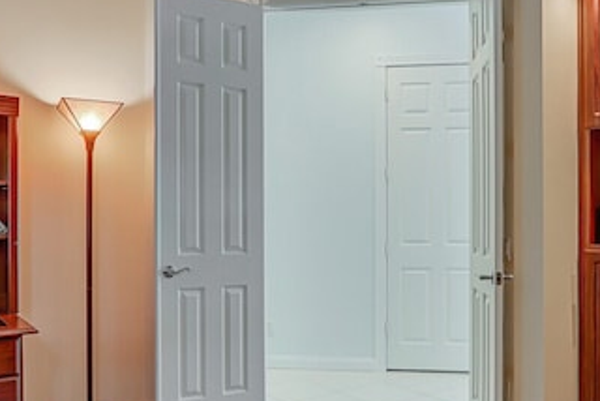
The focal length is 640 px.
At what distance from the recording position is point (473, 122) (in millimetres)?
3227

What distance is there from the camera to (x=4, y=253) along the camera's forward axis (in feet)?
10.1

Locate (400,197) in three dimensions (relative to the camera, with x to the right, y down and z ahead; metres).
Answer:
(0.75, -0.02, 4.81)

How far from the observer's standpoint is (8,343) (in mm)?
2538

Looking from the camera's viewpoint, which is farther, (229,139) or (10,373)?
(229,139)

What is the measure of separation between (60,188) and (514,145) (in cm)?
231

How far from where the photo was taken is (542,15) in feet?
9.20

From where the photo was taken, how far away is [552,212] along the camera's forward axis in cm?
282

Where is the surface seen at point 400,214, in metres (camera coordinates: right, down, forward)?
(0.75, 0.10, 4.80)

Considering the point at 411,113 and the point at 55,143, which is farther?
the point at 411,113

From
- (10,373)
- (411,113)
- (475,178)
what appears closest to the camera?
(10,373)

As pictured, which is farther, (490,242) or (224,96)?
(224,96)

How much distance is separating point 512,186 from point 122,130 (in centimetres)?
211

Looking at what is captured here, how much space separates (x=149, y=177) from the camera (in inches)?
145

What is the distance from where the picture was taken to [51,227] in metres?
3.37

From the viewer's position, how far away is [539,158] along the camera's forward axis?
2.81 meters

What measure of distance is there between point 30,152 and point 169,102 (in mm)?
765

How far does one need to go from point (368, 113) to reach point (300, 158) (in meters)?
0.61

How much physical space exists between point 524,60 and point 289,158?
2315 millimetres

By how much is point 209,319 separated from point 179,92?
1.19 metres

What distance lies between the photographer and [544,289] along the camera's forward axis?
2.79 meters

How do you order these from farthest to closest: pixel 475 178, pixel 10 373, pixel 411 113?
pixel 411 113, pixel 475 178, pixel 10 373

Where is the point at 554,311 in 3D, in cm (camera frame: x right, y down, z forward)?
(112, 49, 282)
